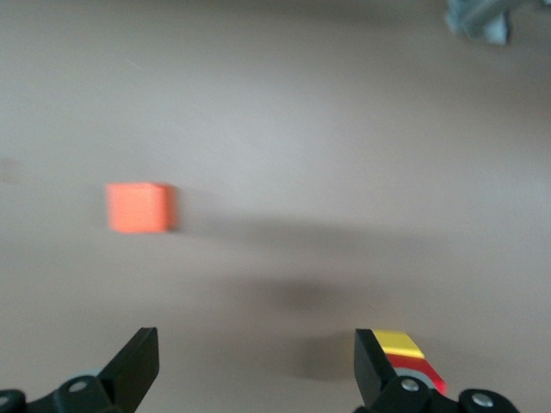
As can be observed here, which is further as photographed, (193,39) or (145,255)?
(145,255)

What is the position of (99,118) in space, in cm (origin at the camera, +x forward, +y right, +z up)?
(38.3, -20.7, 10.6)

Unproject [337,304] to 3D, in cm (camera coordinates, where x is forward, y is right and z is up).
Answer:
(41.2, 7.4, -11.6)

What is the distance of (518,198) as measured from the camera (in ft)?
1.316

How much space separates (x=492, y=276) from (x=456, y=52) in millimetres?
273

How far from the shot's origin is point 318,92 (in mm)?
383

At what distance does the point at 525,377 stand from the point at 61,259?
1.973 ft

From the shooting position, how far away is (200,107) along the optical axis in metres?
0.383

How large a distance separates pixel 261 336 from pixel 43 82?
394 mm

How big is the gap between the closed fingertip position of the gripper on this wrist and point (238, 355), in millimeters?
283

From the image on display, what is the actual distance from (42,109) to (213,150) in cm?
20.1

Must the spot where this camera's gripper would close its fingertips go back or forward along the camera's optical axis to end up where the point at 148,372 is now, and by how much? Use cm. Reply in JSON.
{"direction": "back", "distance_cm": 2.5}

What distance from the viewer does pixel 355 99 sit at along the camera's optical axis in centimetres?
38.4

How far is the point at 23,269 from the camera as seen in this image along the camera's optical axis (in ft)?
1.319

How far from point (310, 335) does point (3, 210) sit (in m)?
0.400

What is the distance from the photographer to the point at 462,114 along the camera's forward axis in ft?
1.273

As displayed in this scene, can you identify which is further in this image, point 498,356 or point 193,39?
point 498,356

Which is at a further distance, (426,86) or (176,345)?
(176,345)

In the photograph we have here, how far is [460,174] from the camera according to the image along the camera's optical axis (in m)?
0.396

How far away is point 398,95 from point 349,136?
0.241 ft

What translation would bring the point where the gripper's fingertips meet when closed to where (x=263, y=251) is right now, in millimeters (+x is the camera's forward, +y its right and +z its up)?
(239, -8, 12)

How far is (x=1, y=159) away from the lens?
1.269ft

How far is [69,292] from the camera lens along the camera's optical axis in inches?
15.97

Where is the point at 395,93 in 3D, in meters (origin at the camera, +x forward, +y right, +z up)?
(0.384, 0.136, 0.135)

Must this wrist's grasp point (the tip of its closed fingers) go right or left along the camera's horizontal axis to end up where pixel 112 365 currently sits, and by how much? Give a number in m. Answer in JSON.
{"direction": "left", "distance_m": 0.048}
